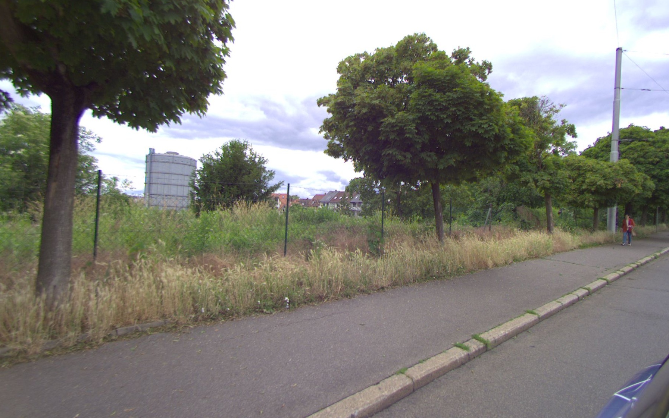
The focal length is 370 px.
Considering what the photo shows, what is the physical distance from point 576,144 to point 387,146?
142ft

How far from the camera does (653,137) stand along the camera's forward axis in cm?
2319

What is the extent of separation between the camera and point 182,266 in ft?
17.4

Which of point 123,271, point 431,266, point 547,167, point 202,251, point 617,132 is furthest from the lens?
point 617,132

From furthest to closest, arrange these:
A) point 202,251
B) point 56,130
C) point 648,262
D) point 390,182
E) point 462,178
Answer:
1. point 648,262
2. point 462,178
3. point 390,182
4. point 202,251
5. point 56,130

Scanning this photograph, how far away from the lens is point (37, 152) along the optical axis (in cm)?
1109

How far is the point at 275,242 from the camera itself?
7.35 m

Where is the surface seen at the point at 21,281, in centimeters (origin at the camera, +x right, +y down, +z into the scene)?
(-340, 76, 396)

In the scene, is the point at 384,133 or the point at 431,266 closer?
the point at 384,133

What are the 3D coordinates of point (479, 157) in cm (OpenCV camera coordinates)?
(301, -103, 772)

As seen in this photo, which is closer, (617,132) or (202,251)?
(202,251)

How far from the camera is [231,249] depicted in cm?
669

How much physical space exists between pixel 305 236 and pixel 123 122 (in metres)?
4.17

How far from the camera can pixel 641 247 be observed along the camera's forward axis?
53.2 ft

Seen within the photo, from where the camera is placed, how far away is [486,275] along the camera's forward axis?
8.02 meters

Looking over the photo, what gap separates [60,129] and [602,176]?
795 inches

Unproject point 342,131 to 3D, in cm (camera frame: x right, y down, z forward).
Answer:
(21, -201, 995)

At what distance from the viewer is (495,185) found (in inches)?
1317

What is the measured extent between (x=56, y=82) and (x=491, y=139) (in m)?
6.77

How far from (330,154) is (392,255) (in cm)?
330

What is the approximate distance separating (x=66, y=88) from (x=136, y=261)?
2086 mm

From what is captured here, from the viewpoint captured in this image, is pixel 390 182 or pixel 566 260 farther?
pixel 566 260

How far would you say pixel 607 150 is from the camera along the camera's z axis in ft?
82.2
